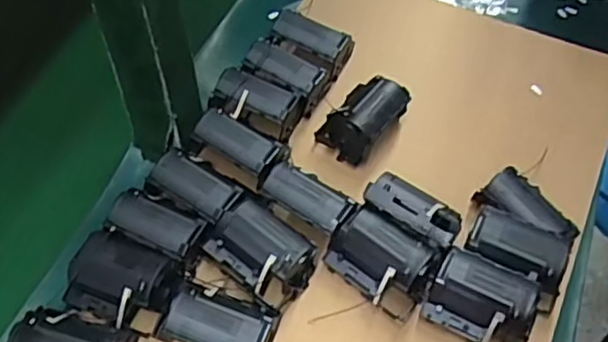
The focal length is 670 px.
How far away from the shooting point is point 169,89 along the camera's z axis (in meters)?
0.469

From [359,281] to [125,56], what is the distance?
222 mm

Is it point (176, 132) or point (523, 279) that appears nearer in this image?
point (523, 279)

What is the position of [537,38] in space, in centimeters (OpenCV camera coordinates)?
(21.6, -12.3, 61.5)

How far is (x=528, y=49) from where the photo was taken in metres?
0.611

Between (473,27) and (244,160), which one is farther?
(473,27)

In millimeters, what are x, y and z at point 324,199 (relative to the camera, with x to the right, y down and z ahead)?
(14, 20, 472)

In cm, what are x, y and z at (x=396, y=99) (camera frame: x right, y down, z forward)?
(7.3, -5.7, 52.8)

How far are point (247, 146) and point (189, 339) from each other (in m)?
0.150

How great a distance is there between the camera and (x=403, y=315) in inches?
17.93

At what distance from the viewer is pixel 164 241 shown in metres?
0.451

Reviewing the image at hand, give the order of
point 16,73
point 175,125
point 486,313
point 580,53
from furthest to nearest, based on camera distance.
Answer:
point 16,73 → point 580,53 → point 175,125 → point 486,313

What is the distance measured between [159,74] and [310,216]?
0.142 m

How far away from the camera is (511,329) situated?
43.9 centimetres

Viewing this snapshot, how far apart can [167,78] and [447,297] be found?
24.3 centimetres

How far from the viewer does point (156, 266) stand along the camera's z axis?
438mm

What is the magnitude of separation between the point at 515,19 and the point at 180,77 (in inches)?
13.47

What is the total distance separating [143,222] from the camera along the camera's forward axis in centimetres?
45.6

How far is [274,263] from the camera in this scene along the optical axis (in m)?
0.444

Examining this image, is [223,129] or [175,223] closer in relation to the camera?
[175,223]

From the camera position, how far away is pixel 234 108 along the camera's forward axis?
526 millimetres

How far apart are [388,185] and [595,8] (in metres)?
0.327

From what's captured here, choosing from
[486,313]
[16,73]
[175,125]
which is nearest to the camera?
[486,313]
